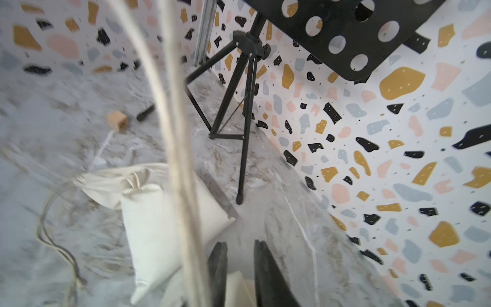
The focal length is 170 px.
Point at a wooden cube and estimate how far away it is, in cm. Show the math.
Position in the image: (116, 118)
Edge pixels: (109, 125), (126, 115)
Span in pixels = sqrt((126 - 109)**2 + (125 - 115)**2) = 20 px
Physical span ~ 4.3 cm
Distance from the camera = focal length * physical span / span in pixels = 170 * 4.3 / 20 = 36.5 cm
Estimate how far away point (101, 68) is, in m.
0.528
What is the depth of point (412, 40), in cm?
31.5
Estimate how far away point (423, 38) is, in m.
0.306
